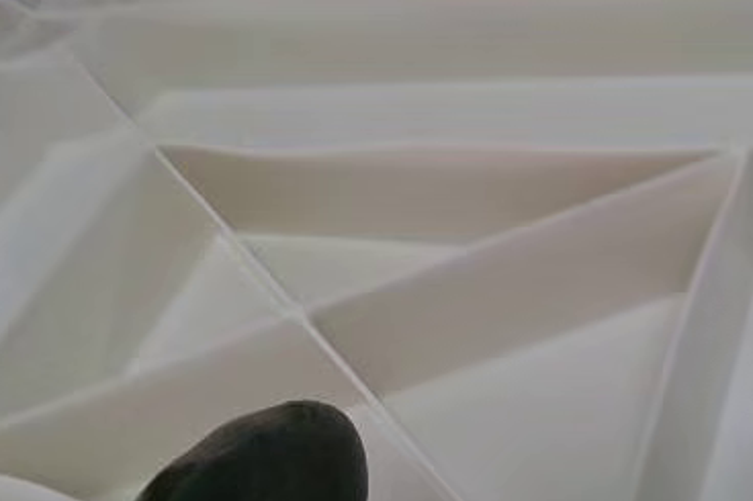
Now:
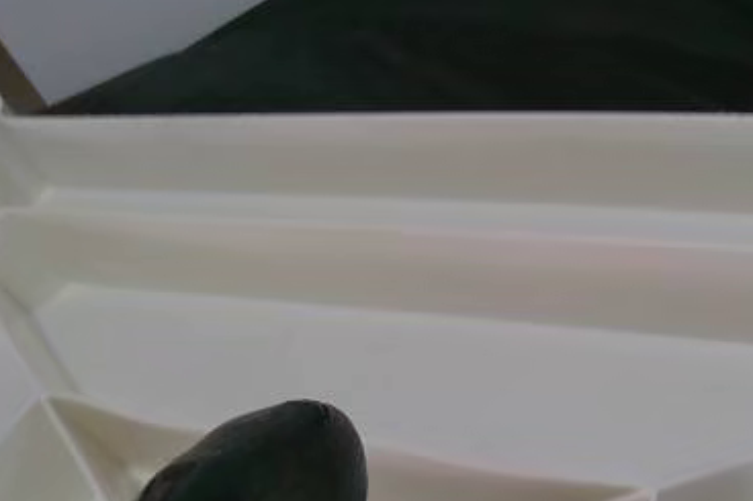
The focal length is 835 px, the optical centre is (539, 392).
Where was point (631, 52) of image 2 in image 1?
out of view
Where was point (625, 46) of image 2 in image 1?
out of view
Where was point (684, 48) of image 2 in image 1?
out of view
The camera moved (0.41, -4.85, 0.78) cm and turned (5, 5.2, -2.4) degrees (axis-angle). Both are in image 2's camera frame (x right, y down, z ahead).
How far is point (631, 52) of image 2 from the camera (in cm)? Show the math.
Same point in image 1: out of view, so can't triangulate
Estimated depth ≈ 31.6 cm
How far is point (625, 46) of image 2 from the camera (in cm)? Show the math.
Same point in image 1: out of view, so can't triangulate
Estimated depth ≈ 31.9 cm
